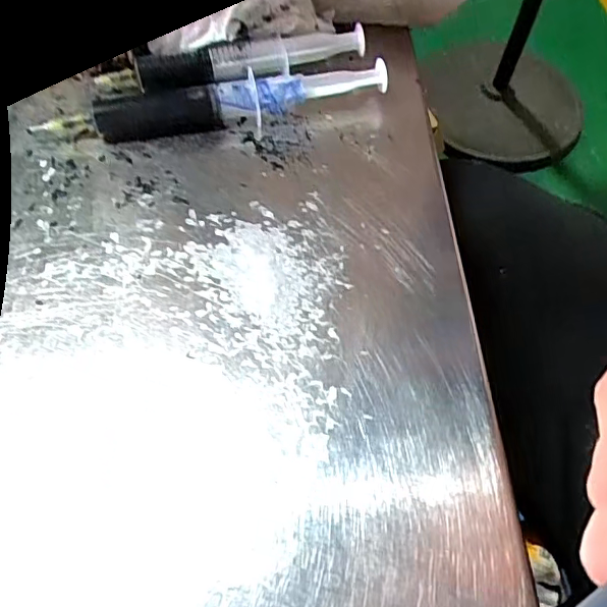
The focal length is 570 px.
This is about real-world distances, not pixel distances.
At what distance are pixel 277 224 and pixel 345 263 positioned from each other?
3.7 cm

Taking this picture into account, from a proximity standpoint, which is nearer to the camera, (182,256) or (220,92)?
(182,256)

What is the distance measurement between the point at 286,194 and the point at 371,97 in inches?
3.03

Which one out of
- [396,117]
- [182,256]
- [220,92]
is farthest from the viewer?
[396,117]

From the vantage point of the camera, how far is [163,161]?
10.84 inches

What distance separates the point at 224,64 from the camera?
0.295 meters

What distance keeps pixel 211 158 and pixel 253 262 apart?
0.219ft

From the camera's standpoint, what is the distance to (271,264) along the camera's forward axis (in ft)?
0.809

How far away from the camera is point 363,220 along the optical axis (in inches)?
10.26

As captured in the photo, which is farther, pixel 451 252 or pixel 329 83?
pixel 329 83

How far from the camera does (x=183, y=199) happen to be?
0.265 meters

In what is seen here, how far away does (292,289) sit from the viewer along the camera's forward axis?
241 millimetres

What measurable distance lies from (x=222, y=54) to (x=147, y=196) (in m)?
0.088

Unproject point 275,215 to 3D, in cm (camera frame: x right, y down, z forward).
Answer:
(-1.3, -4.1, 26.1)

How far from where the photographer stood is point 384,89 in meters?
0.294

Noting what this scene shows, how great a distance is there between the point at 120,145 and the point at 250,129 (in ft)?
0.211

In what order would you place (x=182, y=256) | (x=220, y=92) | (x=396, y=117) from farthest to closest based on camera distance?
(x=396, y=117), (x=220, y=92), (x=182, y=256)

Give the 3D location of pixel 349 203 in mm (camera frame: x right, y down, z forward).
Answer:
(22, -47, 266)

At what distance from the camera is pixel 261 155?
28.0cm

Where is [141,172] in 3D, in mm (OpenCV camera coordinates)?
(-78, -63, 272)

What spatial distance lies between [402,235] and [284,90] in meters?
0.095

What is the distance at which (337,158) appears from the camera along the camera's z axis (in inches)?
11.08

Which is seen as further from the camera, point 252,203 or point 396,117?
point 396,117
